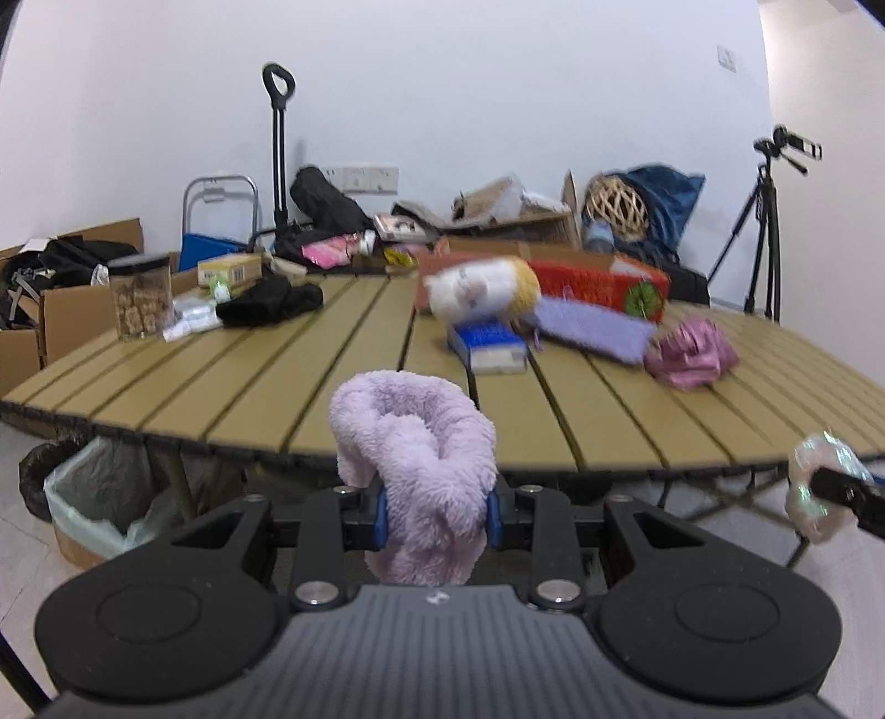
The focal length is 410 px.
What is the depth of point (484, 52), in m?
1.012
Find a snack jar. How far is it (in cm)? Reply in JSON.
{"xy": [141, 295], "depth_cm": 38.8}
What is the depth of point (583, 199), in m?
1.181
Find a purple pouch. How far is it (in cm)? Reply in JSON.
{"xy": [592, 328], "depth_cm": 40.1}
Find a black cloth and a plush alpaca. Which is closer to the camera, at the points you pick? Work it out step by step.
Black cloth: pixel (271, 301), depth ≈ 43.8 cm
Plush alpaca: pixel (481, 291), depth ≈ 34.9 cm
Compare the depths: 34.9 < 43.8
Answer: plush alpaca
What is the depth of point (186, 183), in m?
1.149
